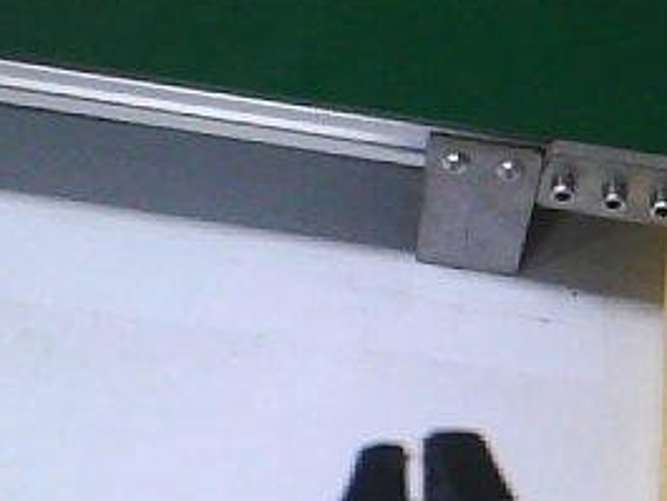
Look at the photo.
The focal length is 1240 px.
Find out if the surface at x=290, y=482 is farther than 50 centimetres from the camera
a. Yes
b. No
b
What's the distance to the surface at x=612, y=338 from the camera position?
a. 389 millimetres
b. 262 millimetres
a
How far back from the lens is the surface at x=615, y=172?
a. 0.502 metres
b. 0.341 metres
b
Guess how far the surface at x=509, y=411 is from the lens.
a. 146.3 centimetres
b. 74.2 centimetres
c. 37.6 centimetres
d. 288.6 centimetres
c
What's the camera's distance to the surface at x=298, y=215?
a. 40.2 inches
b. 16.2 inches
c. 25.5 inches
b
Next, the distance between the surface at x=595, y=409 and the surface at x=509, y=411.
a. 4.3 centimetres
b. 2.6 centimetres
b
